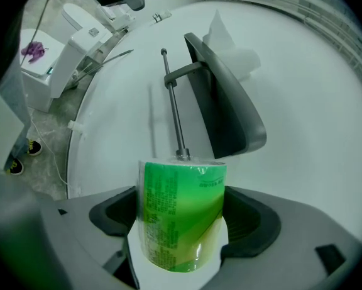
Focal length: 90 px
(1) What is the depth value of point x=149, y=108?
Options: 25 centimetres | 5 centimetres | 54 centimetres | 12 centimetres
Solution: 25 centimetres
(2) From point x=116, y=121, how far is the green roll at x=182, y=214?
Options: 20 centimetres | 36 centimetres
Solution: 36 centimetres
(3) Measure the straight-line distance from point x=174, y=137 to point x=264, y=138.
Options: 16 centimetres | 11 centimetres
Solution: 16 centimetres
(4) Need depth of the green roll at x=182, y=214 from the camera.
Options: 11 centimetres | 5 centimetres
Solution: 5 centimetres
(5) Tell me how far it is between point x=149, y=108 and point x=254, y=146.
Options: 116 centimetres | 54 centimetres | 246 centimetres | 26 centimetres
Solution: 26 centimetres
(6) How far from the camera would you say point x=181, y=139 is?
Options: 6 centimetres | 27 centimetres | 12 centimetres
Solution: 12 centimetres
